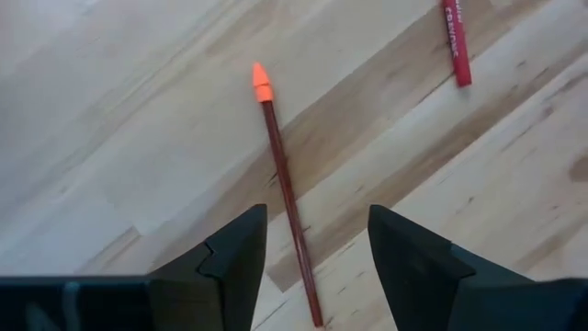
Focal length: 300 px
Looking through the wrist camera, the vertical separation between the gripper's forward line and the red crayon at 457,40 is 68 millimeters up.
Horizontally, the red crayon at 457,40 is offset from the gripper to the right.
Relative to the gripper, the red-brown pencil at 287,199 is on the left.
The red crayon at 457,40 sits 191 millimeters from the camera.
Moving straight along its axis, the tool tip reaches the level of the red-brown pencil at 287,199 after 82 millimeters.
